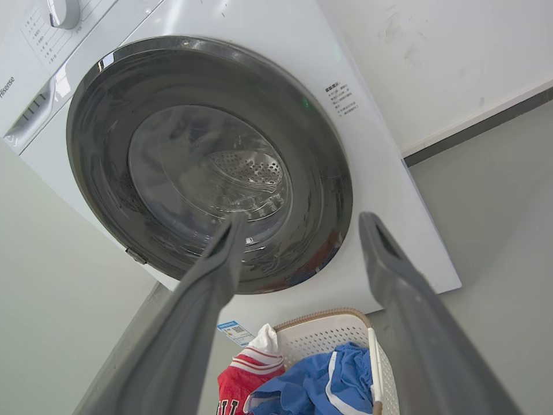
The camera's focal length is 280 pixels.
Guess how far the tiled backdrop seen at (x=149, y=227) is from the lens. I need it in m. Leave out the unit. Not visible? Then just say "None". None
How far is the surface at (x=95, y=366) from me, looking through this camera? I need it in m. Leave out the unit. 1.157
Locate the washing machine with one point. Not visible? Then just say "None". (x=386, y=178)
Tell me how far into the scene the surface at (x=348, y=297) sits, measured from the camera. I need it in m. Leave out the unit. 0.633
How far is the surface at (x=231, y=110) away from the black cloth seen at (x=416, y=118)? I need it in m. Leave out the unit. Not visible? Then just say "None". None
